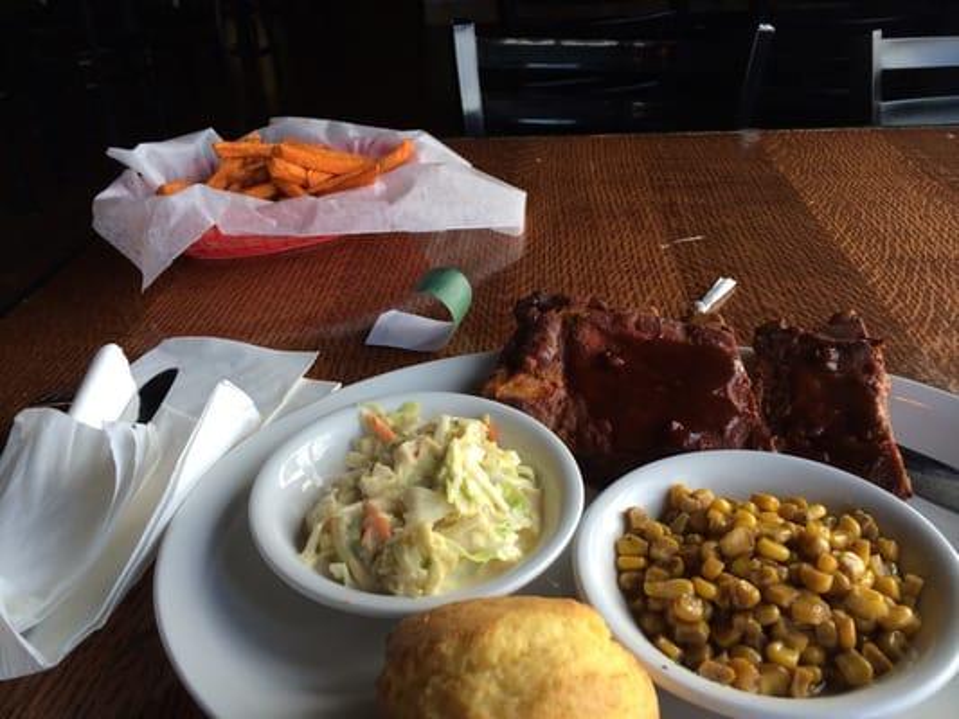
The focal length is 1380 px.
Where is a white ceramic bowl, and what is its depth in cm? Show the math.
Location: (326, 461)
Endpoints: (250, 514), (582, 482)
Apparent span = √((582 − 250)² + (514 − 482)²) = 334 px
Physical span ≈ 13.0 cm
Distance from the camera = focal length × physical span / apparent span = 1380 × 13.0 / 334 = 53.7 cm
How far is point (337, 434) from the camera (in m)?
0.57
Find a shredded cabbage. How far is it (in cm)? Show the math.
Location: (423, 505)
Endpoints: (306, 532), (535, 480)
Apparent span = √((535 − 306)² + (532 − 480)²) = 235 px
Physical span ≈ 9.0 cm
Distance from the camera = focal length × physical span / apparent span = 1380 × 9.0 / 235 = 52.9 cm
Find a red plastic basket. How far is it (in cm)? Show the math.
Location: (247, 245)
Endpoints: (188, 248), (337, 236)
Apparent span = √((337 − 188)² + (248 − 236)²) = 149 px
Physical span ≈ 8.1 cm
Distance from the camera = focal length × physical span / apparent span = 1380 × 8.1 / 149 = 75.0 cm
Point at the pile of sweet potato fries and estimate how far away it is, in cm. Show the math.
Location: (292, 168)
Endpoints: (157, 189), (411, 157)
Apparent span = √((411 − 157)² + (189 − 157)²) = 256 px
Physical span ≈ 14.4 cm
Distance from the camera = focal length × physical span / apparent span = 1380 × 14.4 / 256 = 77.6 cm
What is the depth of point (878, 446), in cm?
55.0
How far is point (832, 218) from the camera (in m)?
0.78
